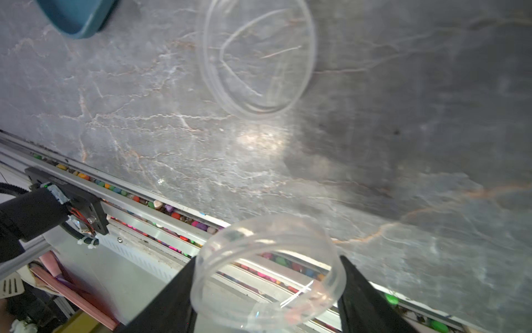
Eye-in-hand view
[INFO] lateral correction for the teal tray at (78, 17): Left.
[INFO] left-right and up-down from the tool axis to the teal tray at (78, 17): Left: 5.9 in and up: 4.6 in.
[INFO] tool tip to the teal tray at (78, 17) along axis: 4.5 in.
